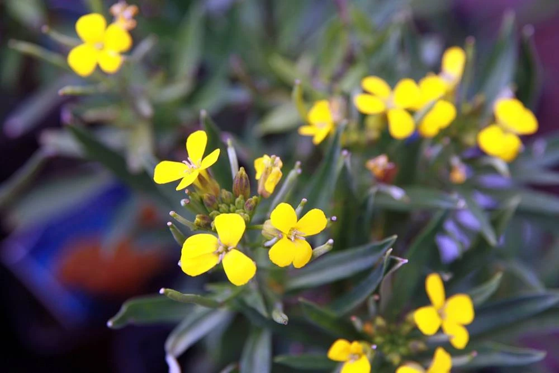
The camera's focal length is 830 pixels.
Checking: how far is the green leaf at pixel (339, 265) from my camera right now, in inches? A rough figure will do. 9 inches
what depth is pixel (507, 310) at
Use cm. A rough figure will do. 24 centimeters
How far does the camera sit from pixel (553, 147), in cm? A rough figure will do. 27 centimeters
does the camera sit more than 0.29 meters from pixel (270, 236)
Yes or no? no
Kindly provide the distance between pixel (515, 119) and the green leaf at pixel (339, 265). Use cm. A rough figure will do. 7 centimeters
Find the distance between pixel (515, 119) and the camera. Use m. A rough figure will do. 0.24 meters
